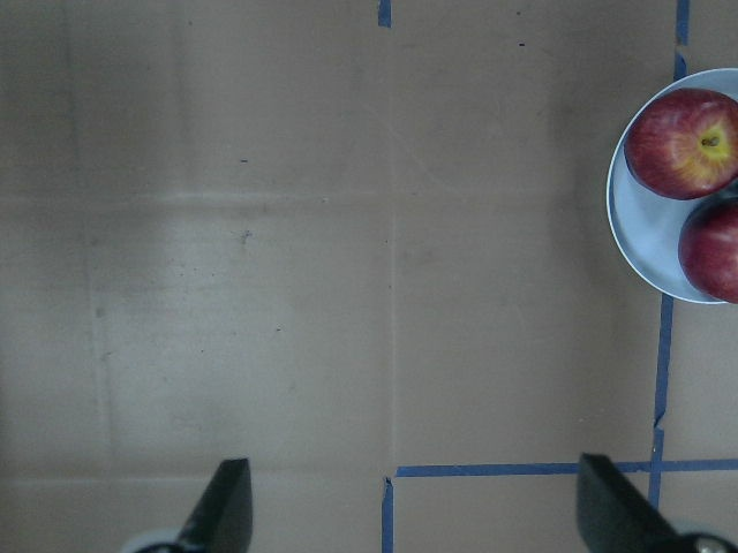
- Determine the distance from point <426, 131> to point <601, 85>. Give it in centimeters. No need to be exact.
= 14
- Find the distance between point <12, 36> and the camera. Give it in centimeters. No need to be exact.
= 41
- How far from point <193, 152> is point <488, 128>? Give it in centimeters. No need to be exact.
= 23
- Checking: how far is point <554, 277> from point <595, 372>? Give it in centimeters. No need to be exact.
= 9
- Guess how far point <193, 152> is from the lens. Give it in centimeters. No need to be exact.
= 42
- Work out how far point <426, 131> is from the camera's viewpoint. Give it in centimeters. No need to be exact.
= 42
